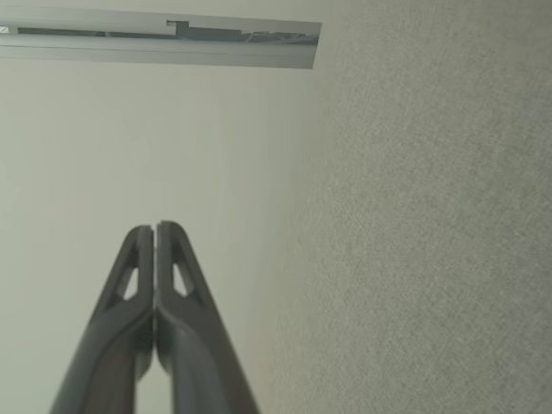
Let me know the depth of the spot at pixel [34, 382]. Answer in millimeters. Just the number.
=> 1014
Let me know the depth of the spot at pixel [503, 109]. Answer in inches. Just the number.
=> 8.6
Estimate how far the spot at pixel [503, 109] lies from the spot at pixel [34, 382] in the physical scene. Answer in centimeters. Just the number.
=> 113.7
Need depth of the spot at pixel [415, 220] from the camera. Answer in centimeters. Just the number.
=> 27.3
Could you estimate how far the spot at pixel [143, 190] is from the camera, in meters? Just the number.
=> 0.828
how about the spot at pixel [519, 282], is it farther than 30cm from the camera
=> no
